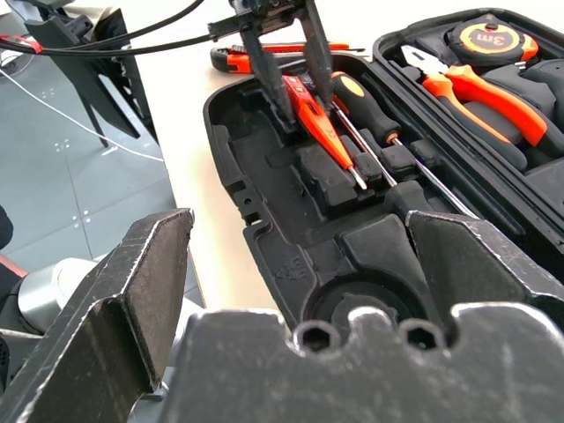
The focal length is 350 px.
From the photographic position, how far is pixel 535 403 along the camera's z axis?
0.040 m

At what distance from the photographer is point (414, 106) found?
9.60 inches

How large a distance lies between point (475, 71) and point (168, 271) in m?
0.298

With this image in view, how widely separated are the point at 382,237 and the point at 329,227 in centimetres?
3.7

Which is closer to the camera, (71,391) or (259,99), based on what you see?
(71,391)

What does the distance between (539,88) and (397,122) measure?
0.103m

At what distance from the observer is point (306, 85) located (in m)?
0.274

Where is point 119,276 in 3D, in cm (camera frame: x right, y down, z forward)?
(-2.8, 1.2, 6.1)

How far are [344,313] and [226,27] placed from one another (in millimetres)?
203

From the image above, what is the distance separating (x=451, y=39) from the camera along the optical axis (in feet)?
0.958

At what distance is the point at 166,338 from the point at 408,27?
32.6 centimetres

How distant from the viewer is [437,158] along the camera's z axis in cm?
22.3

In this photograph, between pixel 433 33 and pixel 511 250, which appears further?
pixel 433 33

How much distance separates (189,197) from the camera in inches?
9.86

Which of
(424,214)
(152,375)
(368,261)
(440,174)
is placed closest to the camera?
(152,375)

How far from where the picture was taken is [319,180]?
219 mm

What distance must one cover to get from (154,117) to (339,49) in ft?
0.615

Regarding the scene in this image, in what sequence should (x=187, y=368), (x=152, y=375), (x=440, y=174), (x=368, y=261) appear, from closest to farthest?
1. (x=187, y=368)
2. (x=152, y=375)
3. (x=368, y=261)
4. (x=440, y=174)

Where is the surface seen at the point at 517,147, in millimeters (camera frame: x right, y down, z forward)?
(160, -42, 232)

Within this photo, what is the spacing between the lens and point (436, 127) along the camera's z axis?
22.9 cm

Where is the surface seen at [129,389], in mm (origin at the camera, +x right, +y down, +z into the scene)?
(-27, 32, 62)

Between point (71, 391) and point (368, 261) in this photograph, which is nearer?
point (71, 391)

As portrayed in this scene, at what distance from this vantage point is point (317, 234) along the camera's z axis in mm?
214
